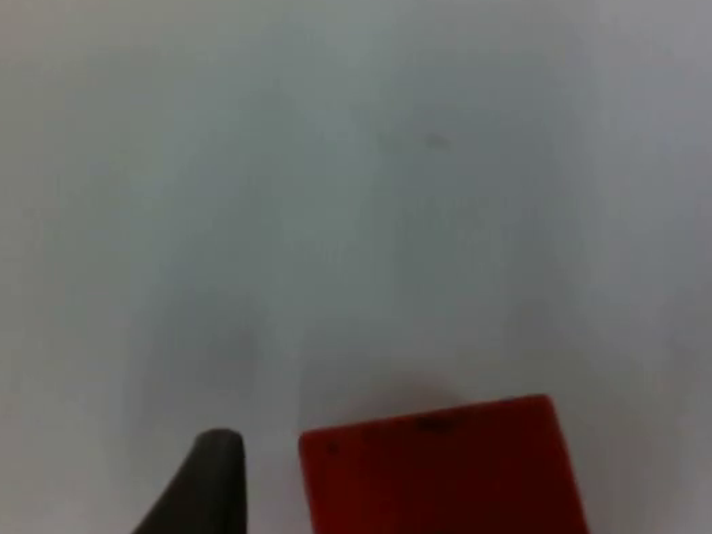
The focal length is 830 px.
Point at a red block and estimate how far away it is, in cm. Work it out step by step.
Position in the image: (468, 485)
Edge pixels: (313, 517), (574, 479)
Size in pixels = √((574 - 313)² + (517 - 479)²) = 264 px
Actual size ≈ 4.6 cm
Distance = focal length × actual size / size in pixels = 830 × 4.6 / 264 = 14.5 cm
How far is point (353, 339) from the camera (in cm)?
20.2
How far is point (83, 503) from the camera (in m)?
0.191
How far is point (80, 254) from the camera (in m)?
0.210
